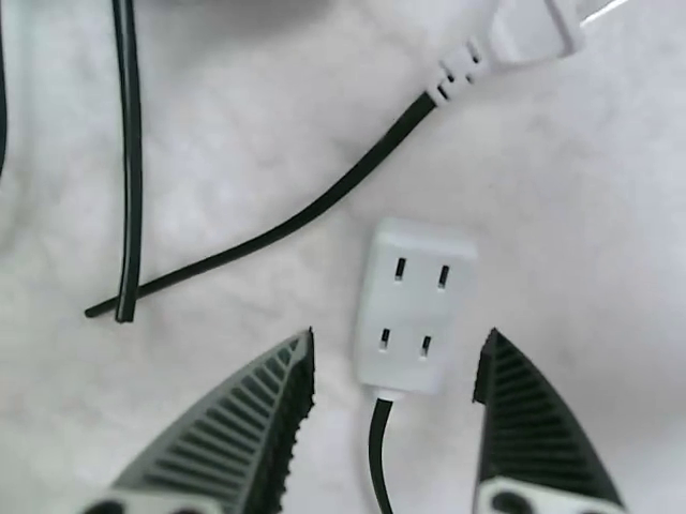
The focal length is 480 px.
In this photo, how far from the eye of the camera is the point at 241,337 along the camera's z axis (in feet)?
0.539

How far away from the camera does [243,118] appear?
0.468ft

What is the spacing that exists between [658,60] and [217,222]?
134mm

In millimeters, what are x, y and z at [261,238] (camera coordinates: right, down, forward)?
(-26, -6, 152)

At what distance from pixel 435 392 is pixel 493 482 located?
88 mm

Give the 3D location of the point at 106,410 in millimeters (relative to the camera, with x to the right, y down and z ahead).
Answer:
(-86, 56, 176)

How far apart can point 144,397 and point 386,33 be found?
145 millimetres

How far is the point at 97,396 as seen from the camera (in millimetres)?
175

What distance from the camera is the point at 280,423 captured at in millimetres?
95

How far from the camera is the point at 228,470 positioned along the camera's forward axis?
83 millimetres

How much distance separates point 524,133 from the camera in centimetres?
13.9

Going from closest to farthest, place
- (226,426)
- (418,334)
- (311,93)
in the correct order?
(226,426) → (311,93) → (418,334)

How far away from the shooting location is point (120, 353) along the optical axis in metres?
0.169

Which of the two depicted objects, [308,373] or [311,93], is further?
[311,93]

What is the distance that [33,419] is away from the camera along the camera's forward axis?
179 mm

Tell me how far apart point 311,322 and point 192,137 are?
0.227ft

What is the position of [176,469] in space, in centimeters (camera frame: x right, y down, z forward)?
(-2.8, 3.6, 8.2)

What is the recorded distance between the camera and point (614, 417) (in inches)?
6.48

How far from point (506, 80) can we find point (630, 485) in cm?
14.7

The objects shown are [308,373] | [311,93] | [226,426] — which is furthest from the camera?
[311,93]

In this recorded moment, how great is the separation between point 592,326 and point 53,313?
17.9cm

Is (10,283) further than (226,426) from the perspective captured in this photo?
Yes

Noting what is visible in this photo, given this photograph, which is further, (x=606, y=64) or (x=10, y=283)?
(x=10, y=283)
